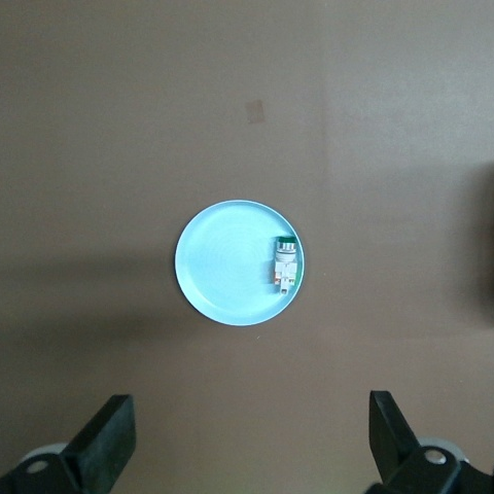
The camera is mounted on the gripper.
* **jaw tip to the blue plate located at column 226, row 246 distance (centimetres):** 42.8
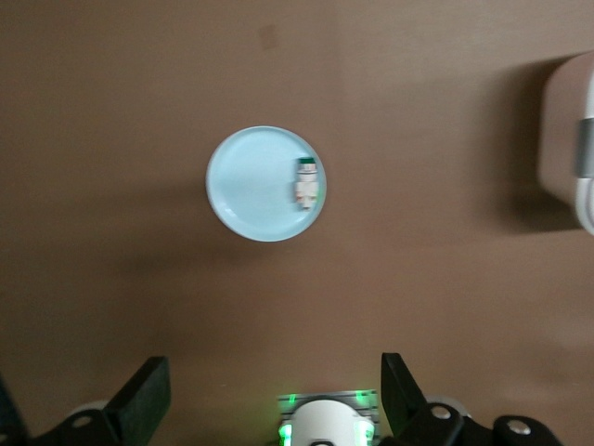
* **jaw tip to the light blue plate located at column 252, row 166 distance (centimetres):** 43.9
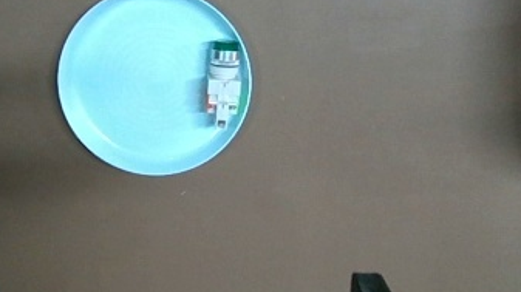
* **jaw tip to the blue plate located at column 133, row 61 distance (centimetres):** 42.8
